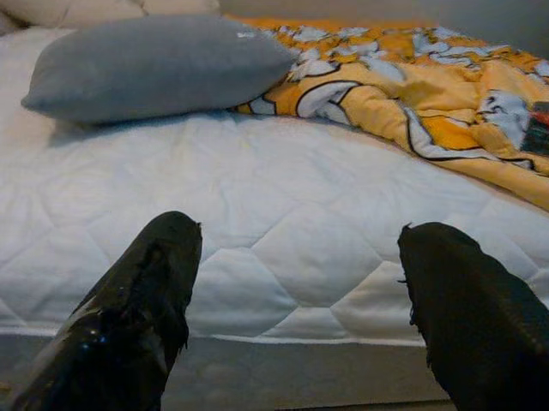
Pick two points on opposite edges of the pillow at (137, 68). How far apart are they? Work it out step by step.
Physical span ~ 38.9 cm
Opposite edges: (31, 81), (287, 50)
Apparent span = sqrt((287 - 31)**2 + (81 - 50)**2) = 258 px
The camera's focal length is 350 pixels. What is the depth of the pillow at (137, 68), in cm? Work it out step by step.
Distance = focal length * physical span / apparent span = 350 * 38.9 / 258 = 52.8 cm
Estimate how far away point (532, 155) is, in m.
0.458
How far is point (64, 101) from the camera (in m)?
0.496
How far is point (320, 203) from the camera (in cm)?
43.3
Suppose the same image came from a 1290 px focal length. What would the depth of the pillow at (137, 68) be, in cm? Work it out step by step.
Distance = focal length * physical span / apparent span = 1290 * 38.9 / 258 = 194.5 cm
